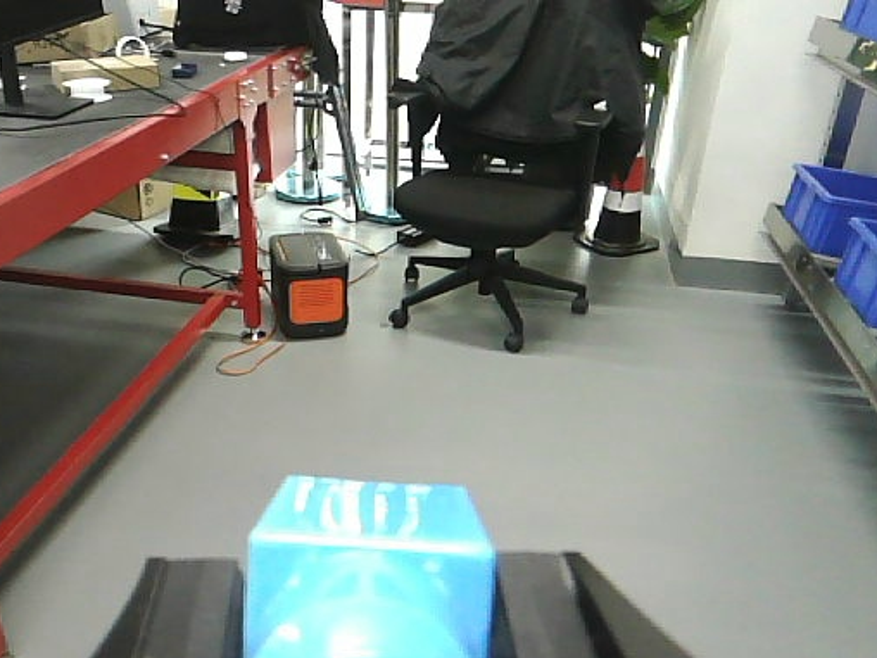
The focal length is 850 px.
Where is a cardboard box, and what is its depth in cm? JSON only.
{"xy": [132, 69], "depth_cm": 204.4}
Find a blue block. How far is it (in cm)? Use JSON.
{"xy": [370, 577], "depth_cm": 9.3}
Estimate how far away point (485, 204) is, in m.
2.438
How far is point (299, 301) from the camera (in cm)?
250.8
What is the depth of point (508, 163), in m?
2.842
